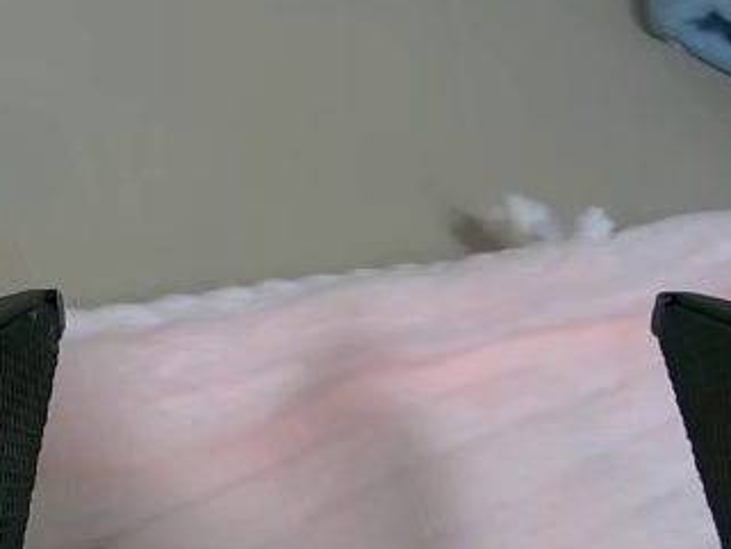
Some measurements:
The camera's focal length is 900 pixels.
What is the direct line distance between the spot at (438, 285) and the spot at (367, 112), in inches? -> 2.9 inches
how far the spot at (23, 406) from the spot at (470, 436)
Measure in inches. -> 4.2 inches
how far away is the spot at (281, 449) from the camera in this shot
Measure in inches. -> 6.3 inches
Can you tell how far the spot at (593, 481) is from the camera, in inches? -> 7.2 inches
